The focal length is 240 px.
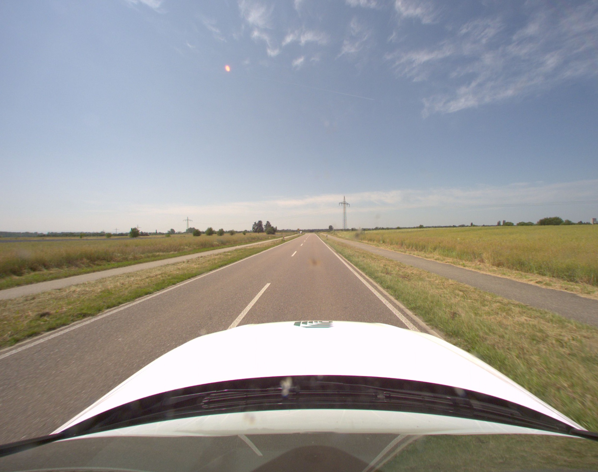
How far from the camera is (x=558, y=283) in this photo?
7082 mm

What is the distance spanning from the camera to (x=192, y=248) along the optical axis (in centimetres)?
2539

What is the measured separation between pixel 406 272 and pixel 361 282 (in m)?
2.61

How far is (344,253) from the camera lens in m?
15.4

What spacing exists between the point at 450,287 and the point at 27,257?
18.2 meters

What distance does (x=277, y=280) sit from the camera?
25.0 feet

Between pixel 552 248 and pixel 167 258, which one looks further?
pixel 167 258

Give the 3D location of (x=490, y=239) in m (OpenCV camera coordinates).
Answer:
(14.38, 0.23, 17.12)

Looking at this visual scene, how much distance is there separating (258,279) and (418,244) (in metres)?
17.6

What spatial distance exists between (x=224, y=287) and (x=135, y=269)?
28.8 feet

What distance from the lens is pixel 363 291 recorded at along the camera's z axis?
5989 mm

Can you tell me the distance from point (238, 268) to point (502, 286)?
31.6 ft

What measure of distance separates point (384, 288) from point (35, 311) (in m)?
7.98

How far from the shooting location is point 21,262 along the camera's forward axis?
11.8 metres

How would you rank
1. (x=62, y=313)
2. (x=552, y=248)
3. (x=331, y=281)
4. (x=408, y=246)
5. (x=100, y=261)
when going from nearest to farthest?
(x=62, y=313) → (x=331, y=281) → (x=552, y=248) → (x=100, y=261) → (x=408, y=246)

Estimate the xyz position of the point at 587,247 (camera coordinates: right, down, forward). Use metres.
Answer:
(12.08, 0.49, 9.39)

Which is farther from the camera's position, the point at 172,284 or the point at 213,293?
the point at 172,284

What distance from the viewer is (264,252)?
1852 centimetres

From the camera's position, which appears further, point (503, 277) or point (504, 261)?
point (504, 261)

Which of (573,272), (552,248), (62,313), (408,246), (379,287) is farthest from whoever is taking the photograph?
(408,246)

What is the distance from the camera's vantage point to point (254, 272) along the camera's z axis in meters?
9.30

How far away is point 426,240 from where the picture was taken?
1921 cm

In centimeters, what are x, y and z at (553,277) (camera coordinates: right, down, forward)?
(911, 146, 810)
